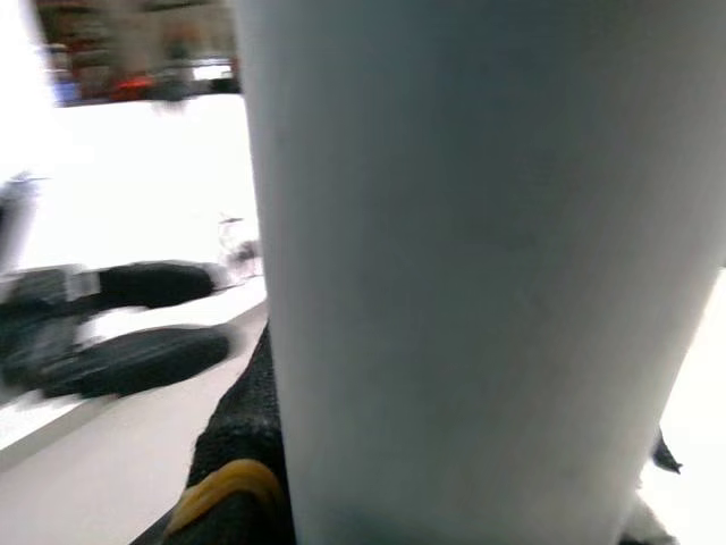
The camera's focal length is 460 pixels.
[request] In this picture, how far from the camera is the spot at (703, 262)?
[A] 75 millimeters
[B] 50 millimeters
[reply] B
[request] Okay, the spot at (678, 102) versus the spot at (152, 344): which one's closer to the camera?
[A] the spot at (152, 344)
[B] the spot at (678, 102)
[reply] B
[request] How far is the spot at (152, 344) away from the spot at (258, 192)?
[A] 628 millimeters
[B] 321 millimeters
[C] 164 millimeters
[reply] C
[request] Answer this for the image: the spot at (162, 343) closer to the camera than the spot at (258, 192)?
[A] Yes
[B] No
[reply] B
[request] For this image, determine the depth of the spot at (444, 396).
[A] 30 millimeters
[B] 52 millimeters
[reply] B
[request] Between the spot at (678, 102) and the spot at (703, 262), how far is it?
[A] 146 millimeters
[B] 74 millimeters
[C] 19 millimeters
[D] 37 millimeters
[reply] C
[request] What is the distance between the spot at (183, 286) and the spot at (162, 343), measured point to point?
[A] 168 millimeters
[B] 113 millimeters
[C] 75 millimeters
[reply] C
